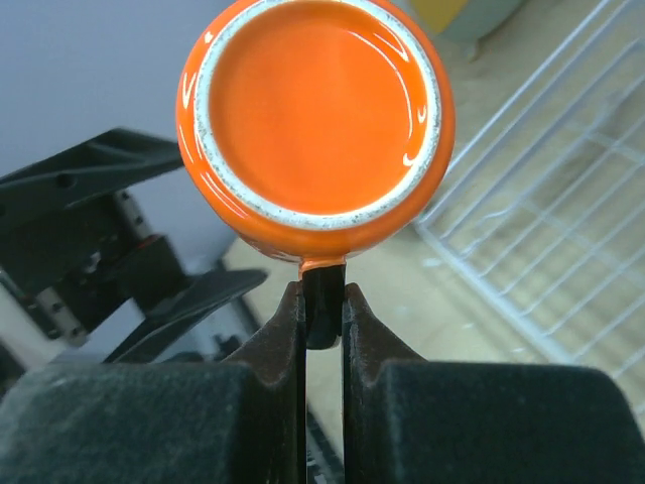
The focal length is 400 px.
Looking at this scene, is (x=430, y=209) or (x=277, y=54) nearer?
(x=277, y=54)

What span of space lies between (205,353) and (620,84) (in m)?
0.674

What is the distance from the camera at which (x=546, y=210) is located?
414 millimetres

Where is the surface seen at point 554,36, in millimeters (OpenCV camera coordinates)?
(266, -248, 461)

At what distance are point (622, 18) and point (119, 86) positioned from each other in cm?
60.2

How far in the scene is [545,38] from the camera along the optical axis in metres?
0.467

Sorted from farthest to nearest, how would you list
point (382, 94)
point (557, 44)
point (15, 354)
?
point (557, 44)
point (15, 354)
point (382, 94)

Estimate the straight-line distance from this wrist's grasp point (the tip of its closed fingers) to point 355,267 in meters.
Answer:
0.398

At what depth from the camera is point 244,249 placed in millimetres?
700

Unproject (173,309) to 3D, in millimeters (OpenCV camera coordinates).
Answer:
(-106, 42, 268)

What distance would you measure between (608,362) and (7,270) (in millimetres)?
450

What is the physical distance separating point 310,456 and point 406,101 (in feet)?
1.651

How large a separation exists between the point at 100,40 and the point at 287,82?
0.498 metres

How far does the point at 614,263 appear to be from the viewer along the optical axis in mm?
366

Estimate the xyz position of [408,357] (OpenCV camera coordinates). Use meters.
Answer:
(0.016, 0.022, 0.078)

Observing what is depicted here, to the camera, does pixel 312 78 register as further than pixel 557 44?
No

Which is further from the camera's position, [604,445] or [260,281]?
[260,281]

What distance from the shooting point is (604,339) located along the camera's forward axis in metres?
0.355

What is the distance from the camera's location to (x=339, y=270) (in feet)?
0.400

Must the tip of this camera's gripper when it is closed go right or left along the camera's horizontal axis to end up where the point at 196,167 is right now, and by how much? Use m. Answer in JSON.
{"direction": "left", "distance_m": 0.035}

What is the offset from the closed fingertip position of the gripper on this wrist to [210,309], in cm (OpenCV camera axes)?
(-7.9, 2.6, 11.6)

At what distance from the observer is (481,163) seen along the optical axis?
1.531ft

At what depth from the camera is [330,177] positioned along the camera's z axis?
0.111 meters

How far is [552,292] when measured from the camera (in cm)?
39.0

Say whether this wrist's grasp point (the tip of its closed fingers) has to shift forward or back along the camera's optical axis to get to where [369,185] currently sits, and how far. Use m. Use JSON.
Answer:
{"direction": "back", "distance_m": 0.038}

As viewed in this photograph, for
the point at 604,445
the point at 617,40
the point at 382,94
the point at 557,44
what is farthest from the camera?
the point at 557,44

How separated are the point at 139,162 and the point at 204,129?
0.136m
